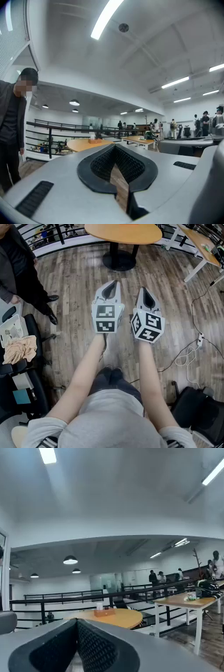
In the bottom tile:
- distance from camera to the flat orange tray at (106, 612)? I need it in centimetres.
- I'd say 129.0 cm.
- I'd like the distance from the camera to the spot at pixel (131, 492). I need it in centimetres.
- Its depth is about 288.3 cm.
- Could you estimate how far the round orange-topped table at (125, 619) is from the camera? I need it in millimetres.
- It's about 1140 mm away.
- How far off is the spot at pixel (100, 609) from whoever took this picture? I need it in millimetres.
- 1324 mm, roughly.
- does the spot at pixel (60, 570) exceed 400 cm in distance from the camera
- Yes.
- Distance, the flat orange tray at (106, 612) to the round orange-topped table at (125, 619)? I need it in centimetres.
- They're about 27.1 cm apart.
